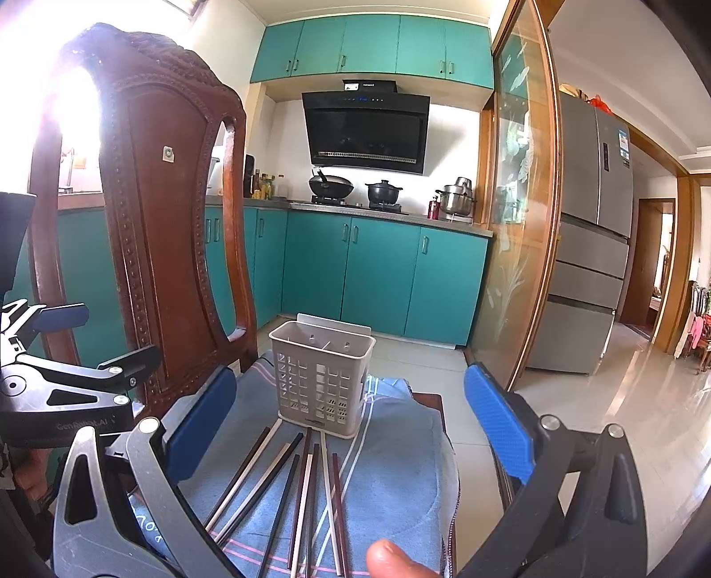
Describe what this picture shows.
A gripper with blue pads reaches toward a chair holding a perforated plastic basket and several chopsticks, with a teal-cabinet kitchen and a grey refrigerator in the background.
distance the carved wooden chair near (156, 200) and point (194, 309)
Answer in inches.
7.1 in
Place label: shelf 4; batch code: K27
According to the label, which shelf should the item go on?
The item should go on shelf 4.
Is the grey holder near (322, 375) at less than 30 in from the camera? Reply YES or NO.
YES
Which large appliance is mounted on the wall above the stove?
A black range hood is mounted above the stove.
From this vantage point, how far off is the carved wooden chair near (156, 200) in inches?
11.4 in
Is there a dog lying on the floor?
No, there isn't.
